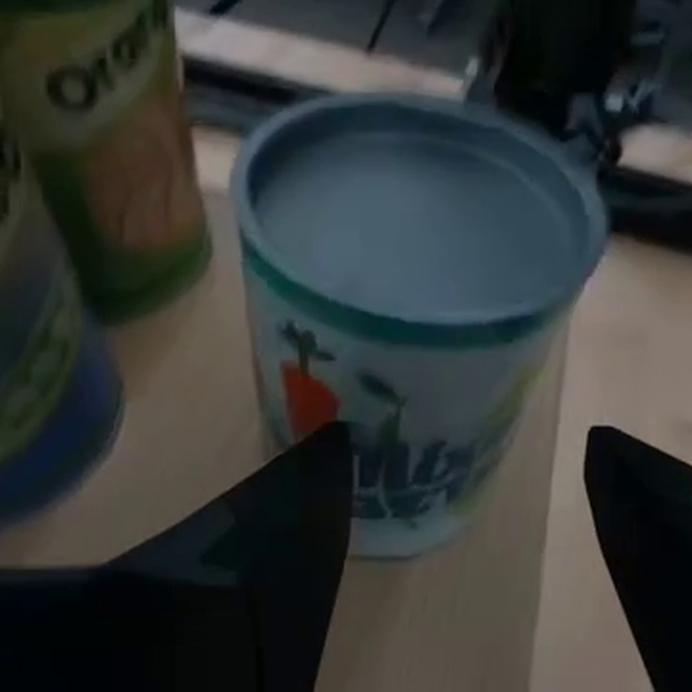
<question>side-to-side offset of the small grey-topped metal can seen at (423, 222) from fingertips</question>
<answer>1.0 centimeters to the left.</answer>
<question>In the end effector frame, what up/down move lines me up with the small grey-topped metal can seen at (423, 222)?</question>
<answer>3.8 centimeters up.</answer>
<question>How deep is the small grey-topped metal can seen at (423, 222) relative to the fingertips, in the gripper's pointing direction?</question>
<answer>Around 2.2 centimeters.</answer>
